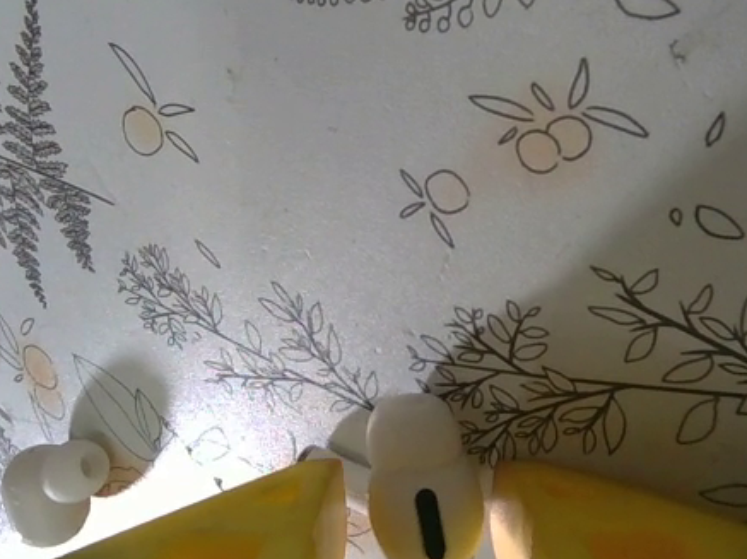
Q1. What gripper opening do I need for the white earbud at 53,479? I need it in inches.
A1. around 0.7 in

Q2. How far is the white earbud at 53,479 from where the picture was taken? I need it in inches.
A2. around 5.1 in

